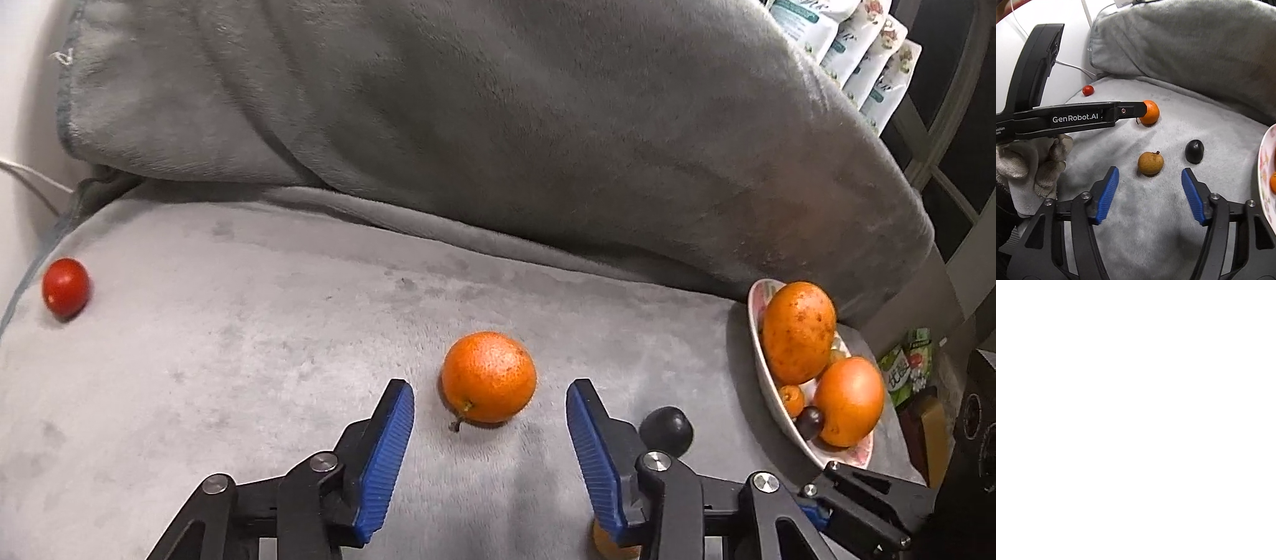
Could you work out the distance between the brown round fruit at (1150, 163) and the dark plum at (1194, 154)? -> It comes to 5.0 cm.
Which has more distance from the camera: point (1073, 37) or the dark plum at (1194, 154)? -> Point (1073, 37) is more distant.
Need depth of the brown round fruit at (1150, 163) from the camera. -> The camera is 14.2 cm from the brown round fruit at (1150, 163).
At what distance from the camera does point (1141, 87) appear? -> Looks like 28.7 cm.
